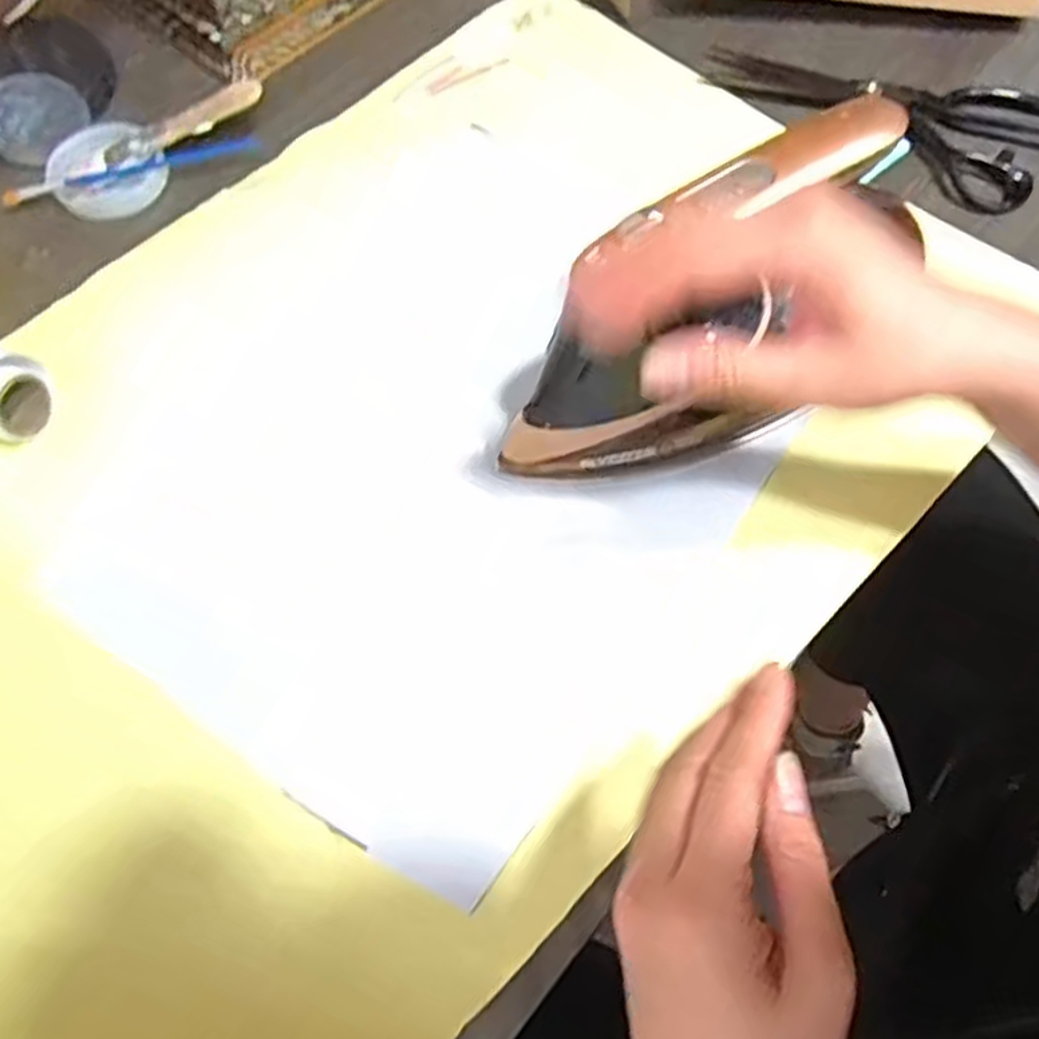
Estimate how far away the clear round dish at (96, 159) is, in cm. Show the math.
Edge pixels: (44, 171), (169, 171)
True size ≈ 8.1 cm
Size in the image = 169 − 44 = 125 px
Focal length ≈ 880 px
Depth = focal length × true size / size in the image = 880 × 8.1 / 125 = 57.0 cm
